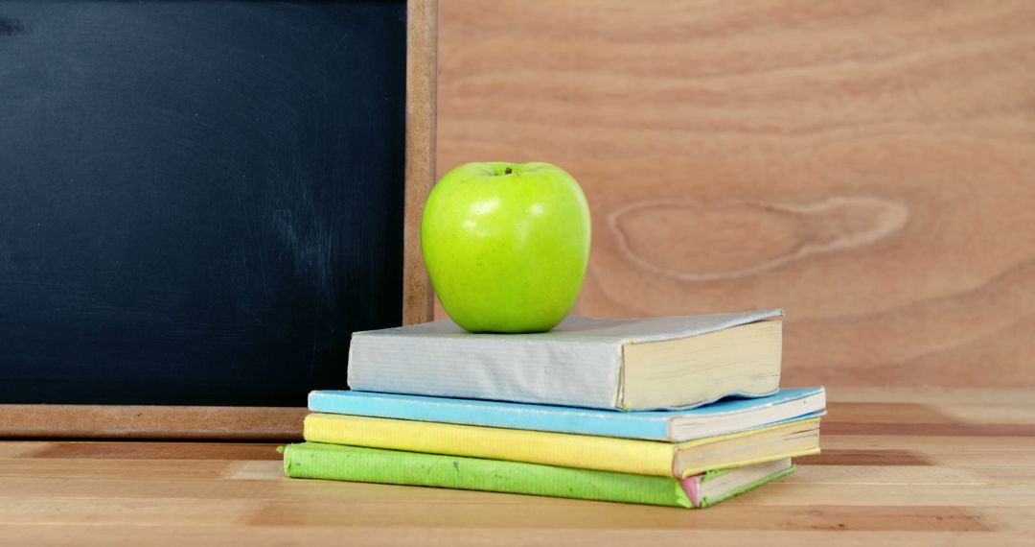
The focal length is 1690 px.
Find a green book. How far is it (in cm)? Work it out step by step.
Position in the image: (519, 476)
Edge pixels: (284, 463), (789, 471)
Size in the image = sqrt((789 - 284)**2 + (471 - 463)**2) = 505 px
Real size ~ 21.4 cm
Depth = focal length * real size / size in the image = 1690 * 21.4 / 505 = 71.6 cm
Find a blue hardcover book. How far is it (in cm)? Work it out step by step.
Position in the image: (583, 416)
Edge pixels: (310, 408), (823, 413)
Size in the image = sqrt((823 - 310)**2 + (413 - 408)**2) = 513 px
Real size ~ 21.7 cm
Depth = focal length * real size / size in the image = 1690 * 21.7 / 513 = 71.5 cm
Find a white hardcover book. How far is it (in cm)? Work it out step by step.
Position in the image: (578, 360)
Edge pixels: (351, 366), (779, 356)
Size in the image = sqrt((779 - 351)**2 + (366 - 356)**2) = 428 px
Real size ~ 18.5 cm
Depth = focal length * real size / size in the image = 1690 * 18.5 / 428 = 73.0 cm
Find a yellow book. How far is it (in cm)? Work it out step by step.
Position in the image: (569, 442)
Edge pixels: (305, 434), (817, 451)
Size in the image = sqrt((817 - 305)**2 + (451 - 434)**2) = 512 px
Real size ~ 21.7 cm
Depth = focal length * real size / size in the image = 1690 * 21.7 / 512 = 71.6 cm
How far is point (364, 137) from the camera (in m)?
0.865
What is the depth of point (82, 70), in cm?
86.4
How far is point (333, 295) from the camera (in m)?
0.863
